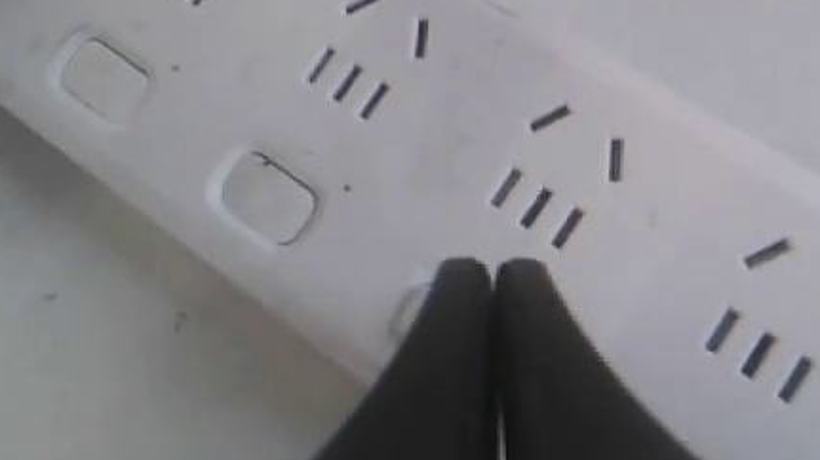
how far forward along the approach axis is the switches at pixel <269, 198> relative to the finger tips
4.9 cm forward.
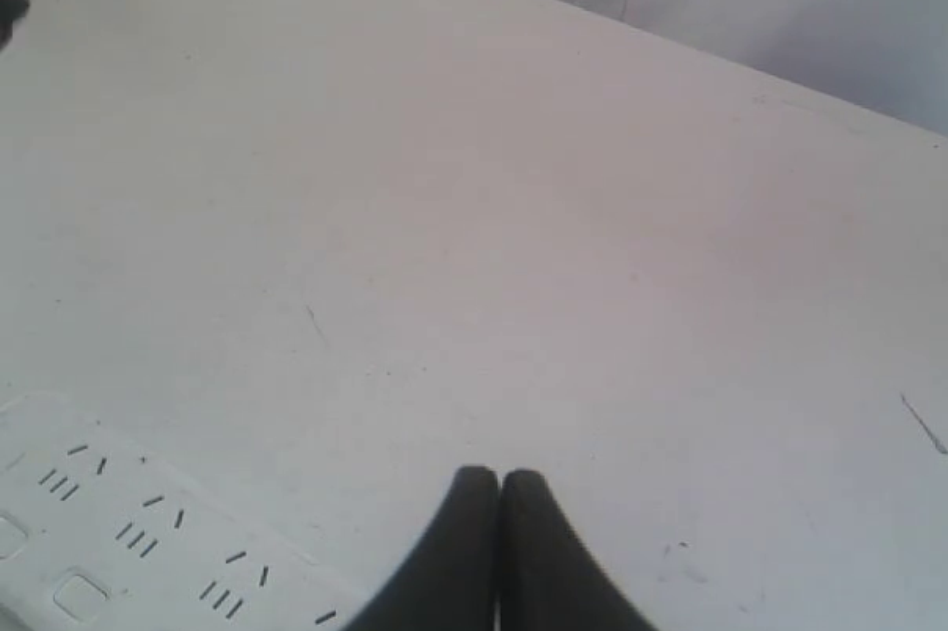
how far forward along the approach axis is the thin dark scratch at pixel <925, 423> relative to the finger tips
21.0 cm forward.
